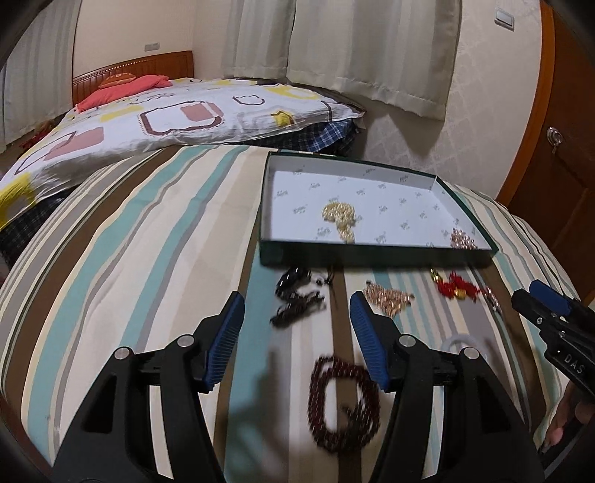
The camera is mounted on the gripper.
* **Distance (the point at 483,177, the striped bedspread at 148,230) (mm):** 1056
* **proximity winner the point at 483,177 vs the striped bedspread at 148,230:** striped bedspread at 148,230
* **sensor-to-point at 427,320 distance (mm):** 187
